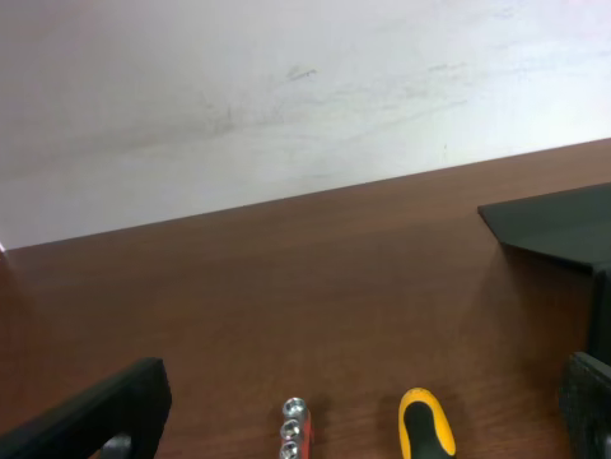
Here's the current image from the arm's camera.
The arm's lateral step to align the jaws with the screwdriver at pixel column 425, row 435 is 3.3 cm to the right.
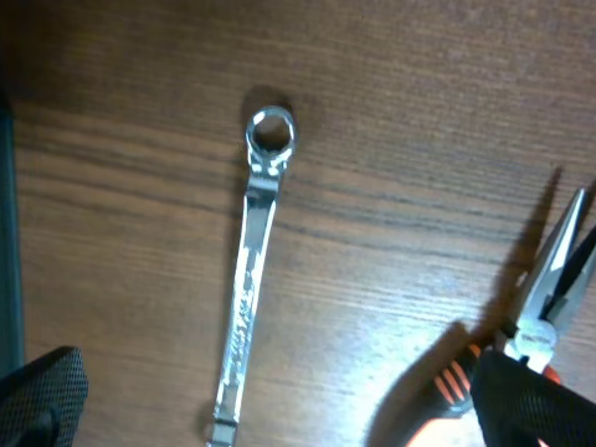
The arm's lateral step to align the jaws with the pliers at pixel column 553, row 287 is 10.5 cm to the right.
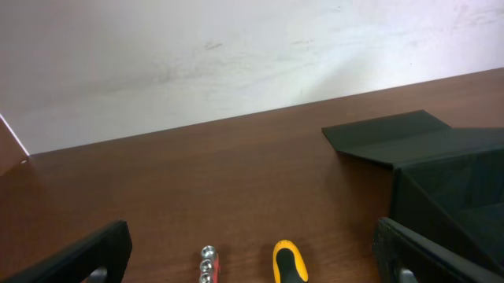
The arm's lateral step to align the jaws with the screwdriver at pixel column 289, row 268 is 3.4 cm to the right.
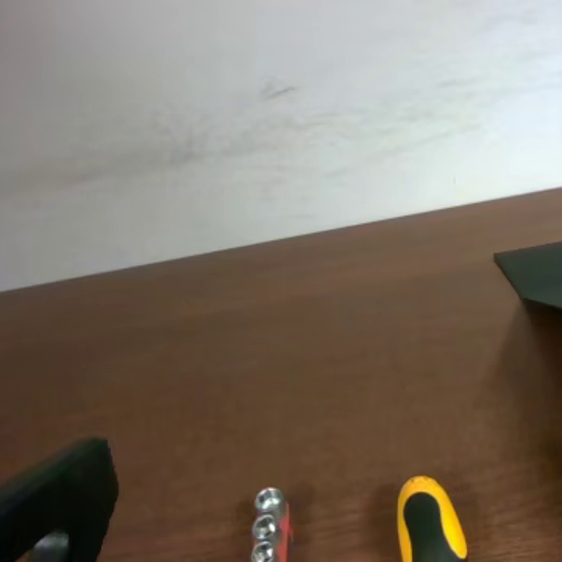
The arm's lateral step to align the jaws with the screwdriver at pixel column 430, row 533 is 3.4 cm to the right.
